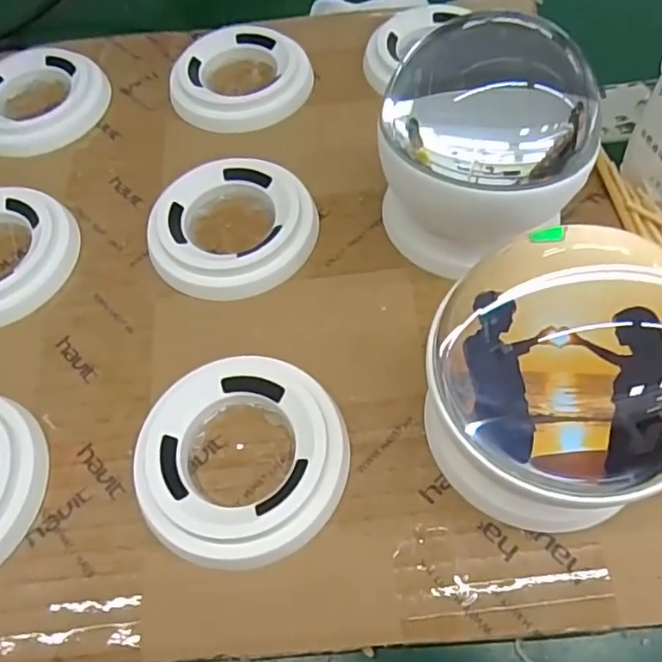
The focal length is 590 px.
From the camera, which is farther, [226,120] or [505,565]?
[226,120]

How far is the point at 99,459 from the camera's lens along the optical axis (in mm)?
209

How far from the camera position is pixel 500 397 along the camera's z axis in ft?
0.56

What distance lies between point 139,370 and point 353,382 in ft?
0.27

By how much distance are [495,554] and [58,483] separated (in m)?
0.15

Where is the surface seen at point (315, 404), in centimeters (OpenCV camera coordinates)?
(-0.5, 2.5, 20.2)

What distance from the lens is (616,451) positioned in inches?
6.33

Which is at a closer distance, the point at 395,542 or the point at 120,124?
the point at 395,542

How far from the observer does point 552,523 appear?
0.18 meters

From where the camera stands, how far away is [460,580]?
0.590 feet

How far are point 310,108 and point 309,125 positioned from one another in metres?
0.01

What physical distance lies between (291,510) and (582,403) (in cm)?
9.3

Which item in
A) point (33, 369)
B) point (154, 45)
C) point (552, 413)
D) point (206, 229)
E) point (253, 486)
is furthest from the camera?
point (154, 45)

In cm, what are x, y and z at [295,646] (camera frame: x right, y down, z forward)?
(-1.1, 9.5, 17.7)

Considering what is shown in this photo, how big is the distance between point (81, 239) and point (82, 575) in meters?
0.14

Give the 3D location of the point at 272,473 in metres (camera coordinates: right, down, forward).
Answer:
(-0.020, 0.049, 0.203)

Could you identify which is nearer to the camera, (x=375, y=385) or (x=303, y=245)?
(x=375, y=385)

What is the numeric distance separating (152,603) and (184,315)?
0.11 meters

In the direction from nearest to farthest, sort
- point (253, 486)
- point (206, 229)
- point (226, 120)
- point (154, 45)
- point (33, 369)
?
point (253, 486) < point (33, 369) < point (206, 229) < point (226, 120) < point (154, 45)

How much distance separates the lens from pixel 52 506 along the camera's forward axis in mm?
202

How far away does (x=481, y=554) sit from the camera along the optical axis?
0.18 metres

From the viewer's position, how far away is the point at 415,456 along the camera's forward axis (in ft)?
0.66

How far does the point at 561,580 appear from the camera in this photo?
0.585 ft
